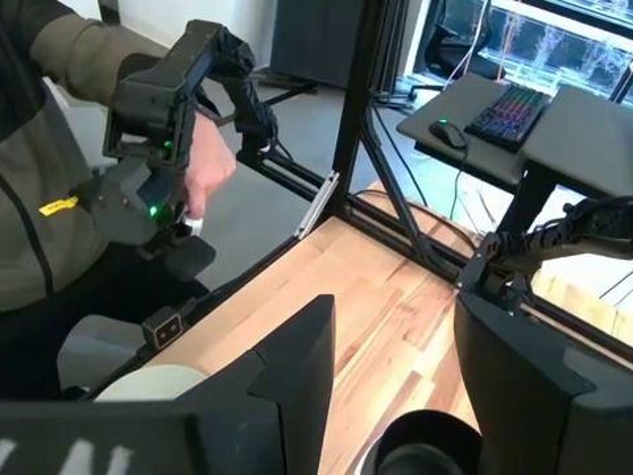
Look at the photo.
Q1. Range to the spot at pixel (514, 217)?
A1. 103.8 cm.

Q2. Range to the spot at pixel (604, 29)?
A2. 273.7 cm.

Q3. Range to the spot at pixel (53, 281)?
A3. 87.8 cm.

